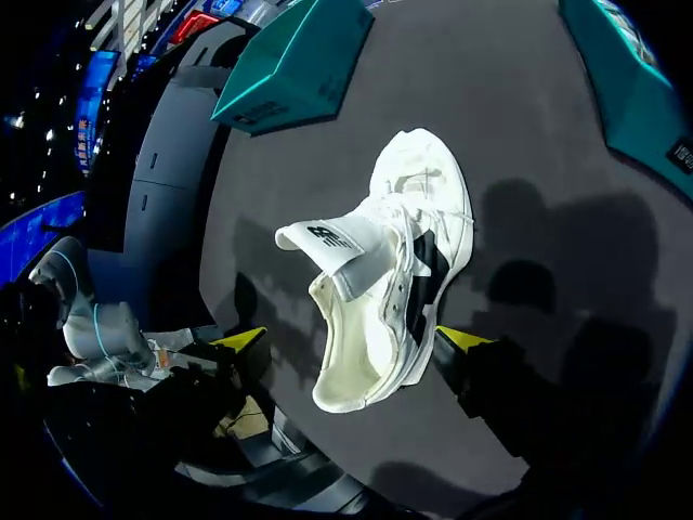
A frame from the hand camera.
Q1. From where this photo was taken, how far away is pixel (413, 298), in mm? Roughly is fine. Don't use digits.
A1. one hundred seventy millimetres

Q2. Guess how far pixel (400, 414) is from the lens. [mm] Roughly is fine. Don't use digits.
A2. two hundred forty-four millimetres

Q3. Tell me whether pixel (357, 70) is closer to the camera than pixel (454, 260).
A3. no

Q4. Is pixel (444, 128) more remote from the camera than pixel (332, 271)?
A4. yes

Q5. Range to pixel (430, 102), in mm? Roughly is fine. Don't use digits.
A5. two hundred forty-six millimetres

